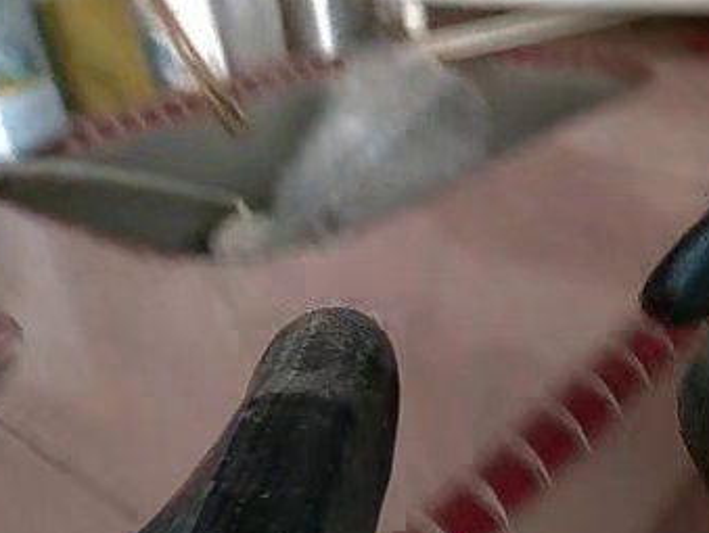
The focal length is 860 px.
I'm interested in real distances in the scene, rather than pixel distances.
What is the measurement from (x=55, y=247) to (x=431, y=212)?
0.182 metres

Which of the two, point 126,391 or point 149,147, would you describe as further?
point 149,147

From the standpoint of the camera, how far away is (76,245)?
42.6 centimetres

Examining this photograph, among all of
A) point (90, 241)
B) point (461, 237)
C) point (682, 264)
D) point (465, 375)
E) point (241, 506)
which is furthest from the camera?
point (90, 241)

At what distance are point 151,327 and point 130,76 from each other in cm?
42.4

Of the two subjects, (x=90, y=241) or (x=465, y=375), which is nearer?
(x=465, y=375)

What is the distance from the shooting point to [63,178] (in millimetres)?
604

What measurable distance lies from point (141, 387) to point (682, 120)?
335mm

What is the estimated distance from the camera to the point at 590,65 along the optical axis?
64.8cm

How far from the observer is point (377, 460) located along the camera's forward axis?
9.4 centimetres

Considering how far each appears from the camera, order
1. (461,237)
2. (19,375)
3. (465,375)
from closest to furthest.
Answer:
1. (465,375)
2. (19,375)
3. (461,237)

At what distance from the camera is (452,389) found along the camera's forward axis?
25.7 cm

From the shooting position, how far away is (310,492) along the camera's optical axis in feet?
0.220

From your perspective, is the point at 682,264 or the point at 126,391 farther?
the point at 126,391

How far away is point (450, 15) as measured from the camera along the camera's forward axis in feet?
2.561

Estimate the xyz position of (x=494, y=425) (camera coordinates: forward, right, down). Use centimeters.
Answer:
(23.8, 4.0, 4.6)

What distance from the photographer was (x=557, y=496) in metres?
0.234

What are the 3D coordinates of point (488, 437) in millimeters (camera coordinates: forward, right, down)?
(233, 38, 48)

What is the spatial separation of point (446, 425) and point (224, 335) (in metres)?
0.100

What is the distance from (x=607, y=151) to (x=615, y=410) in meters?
0.216

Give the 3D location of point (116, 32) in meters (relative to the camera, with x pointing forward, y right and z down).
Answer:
(0.686, -0.180, -0.180)

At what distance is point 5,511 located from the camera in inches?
9.46

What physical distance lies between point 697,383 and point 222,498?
5.9cm
